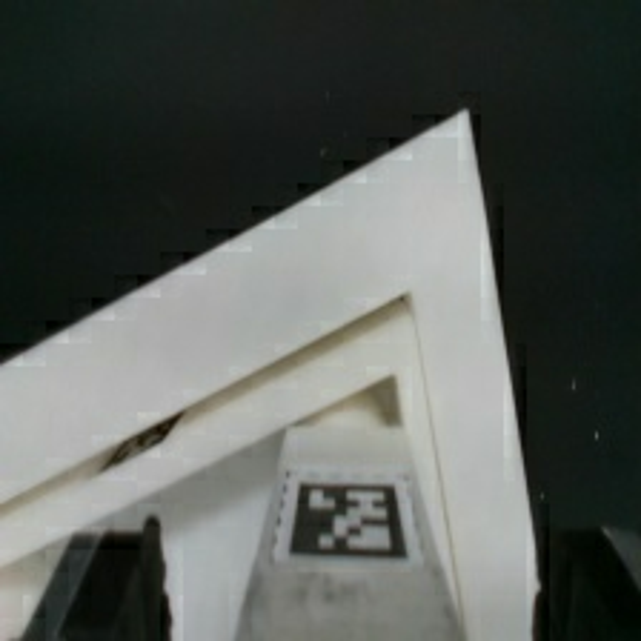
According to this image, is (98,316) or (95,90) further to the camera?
(95,90)

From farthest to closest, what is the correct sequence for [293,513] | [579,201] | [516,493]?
1. [579,201]
2. [516,493]
3. [293,513]

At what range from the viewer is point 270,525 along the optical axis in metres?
0.079

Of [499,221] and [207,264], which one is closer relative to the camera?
[207,264]

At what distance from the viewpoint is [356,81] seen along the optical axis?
137 mm

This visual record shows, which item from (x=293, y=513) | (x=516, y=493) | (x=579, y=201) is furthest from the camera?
(x=579, y=201)

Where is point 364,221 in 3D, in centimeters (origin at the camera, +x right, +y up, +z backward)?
(1.0, 1.3, -11.3)

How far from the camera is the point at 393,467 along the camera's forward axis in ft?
0.332

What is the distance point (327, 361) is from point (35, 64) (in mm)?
107

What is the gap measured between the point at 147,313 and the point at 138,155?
0.128 ft

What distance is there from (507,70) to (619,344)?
0.058 meters

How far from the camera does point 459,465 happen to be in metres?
0.116

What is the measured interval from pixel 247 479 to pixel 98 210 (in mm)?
67

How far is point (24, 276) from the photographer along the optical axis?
0.482 ft

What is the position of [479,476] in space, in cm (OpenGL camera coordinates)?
(3.9, -2.3, -11.5)

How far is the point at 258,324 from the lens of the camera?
11.6 centimetres

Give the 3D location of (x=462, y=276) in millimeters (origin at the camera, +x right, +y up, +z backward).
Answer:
(34, 5, -112)

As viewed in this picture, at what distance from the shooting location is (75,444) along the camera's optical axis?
0.120 meters

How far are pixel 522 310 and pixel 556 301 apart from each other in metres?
0.010

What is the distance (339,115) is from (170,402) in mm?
68

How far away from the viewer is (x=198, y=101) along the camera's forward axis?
140 mm

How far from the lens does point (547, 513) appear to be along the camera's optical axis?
5.67 inches

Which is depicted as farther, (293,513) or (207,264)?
(207,264)
